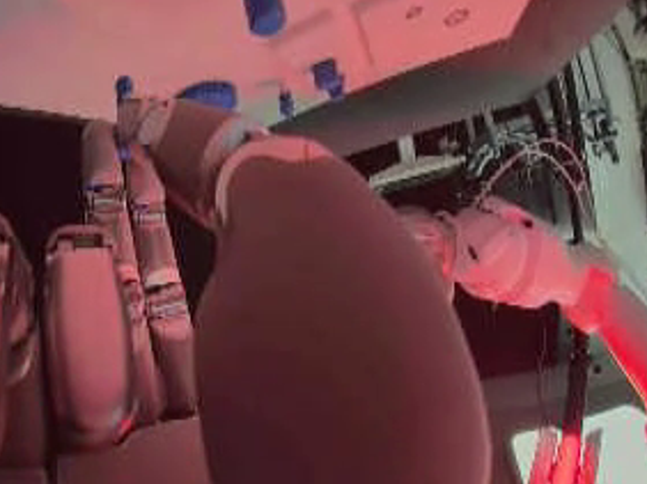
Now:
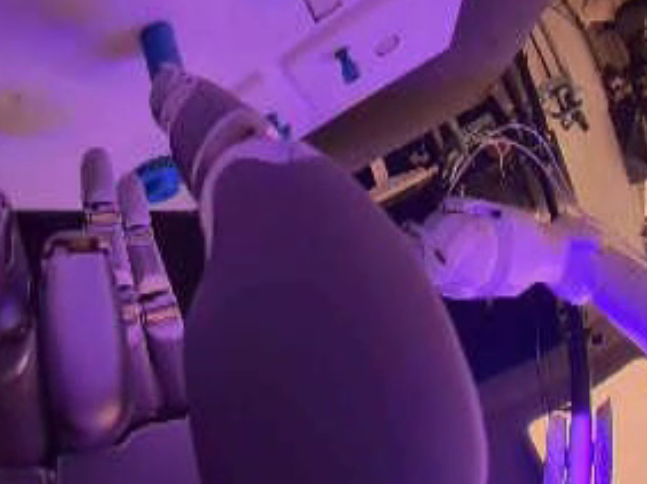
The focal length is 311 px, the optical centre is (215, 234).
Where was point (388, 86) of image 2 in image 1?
[444, 60]
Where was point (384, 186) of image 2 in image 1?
[409, 164]
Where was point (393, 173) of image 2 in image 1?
[420, 153]
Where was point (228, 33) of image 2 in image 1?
out of view
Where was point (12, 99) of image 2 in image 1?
out of view
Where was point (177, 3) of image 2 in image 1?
out of view
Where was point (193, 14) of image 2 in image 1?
out of view
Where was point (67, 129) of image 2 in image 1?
[130, 28]
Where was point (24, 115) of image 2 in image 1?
[88, 3]
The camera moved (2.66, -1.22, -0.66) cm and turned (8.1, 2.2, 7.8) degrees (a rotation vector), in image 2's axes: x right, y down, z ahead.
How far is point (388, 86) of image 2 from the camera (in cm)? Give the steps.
Match in image 1: (444, 60)
Lens distortion: too large to triangulate
Estimated depth ≈ 30.5 cm
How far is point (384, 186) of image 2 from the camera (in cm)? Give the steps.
Match in image 1: (409, 164)
Lens distortion: too large to triangulate
Estimated depth ≈ 147.1 cm
